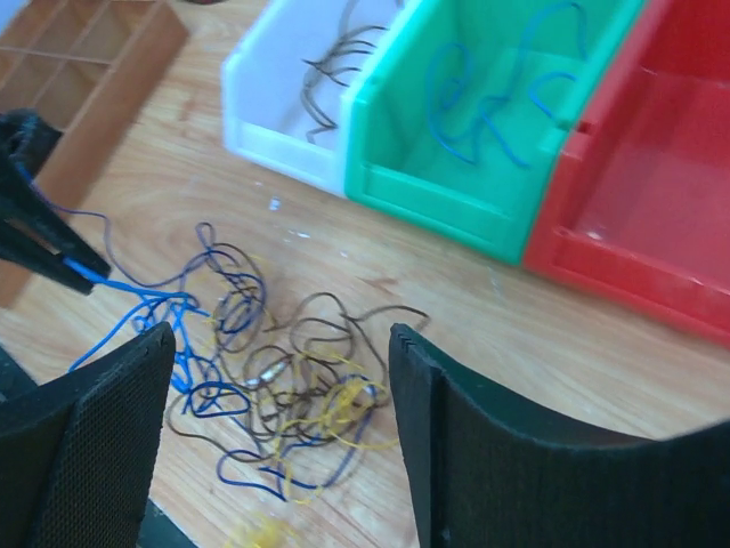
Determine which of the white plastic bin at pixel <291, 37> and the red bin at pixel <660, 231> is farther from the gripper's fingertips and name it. The white plastic bin
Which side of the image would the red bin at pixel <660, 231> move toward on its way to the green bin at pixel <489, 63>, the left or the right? Left
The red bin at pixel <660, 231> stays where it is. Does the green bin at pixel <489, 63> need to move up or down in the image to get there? Down
